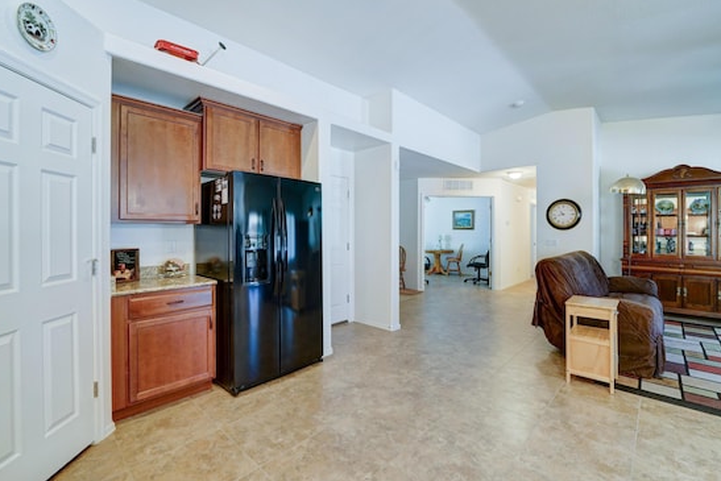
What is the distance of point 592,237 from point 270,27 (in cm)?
516

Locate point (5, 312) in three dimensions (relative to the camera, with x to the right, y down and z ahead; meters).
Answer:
(-1.62, 0.33, 1.53)

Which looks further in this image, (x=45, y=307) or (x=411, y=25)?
(x=411, y=25)

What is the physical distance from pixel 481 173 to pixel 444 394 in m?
4.82

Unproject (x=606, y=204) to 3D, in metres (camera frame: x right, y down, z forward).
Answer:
(4.14, -0.60, 5.42)

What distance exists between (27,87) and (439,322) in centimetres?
455

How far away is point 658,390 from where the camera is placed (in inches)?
103

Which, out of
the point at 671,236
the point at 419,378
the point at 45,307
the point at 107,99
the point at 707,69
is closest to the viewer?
the point at 45,307

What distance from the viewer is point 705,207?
4.48 metres

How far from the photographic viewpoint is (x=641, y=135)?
17.0 feet

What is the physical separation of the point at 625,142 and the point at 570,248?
202cm

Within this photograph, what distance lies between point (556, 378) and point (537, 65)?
3436 mm

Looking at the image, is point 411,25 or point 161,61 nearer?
point 161,61

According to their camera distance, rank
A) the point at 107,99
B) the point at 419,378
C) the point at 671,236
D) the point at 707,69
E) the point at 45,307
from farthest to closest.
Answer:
the point at 671,236 → the point at 707,69 → the point at 419,378 → the point at 107,99 → the point at 45,307

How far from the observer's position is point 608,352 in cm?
265

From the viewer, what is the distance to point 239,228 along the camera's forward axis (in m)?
2.57

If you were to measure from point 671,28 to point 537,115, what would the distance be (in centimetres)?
248

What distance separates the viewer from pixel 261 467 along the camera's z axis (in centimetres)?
182

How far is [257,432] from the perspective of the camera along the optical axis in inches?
84.0

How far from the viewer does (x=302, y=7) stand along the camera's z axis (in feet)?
9.09

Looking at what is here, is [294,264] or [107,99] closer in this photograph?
[107,99]

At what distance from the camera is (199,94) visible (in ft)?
8.74

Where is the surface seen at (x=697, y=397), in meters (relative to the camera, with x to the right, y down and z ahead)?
(2.59, 1.20, 2.49)
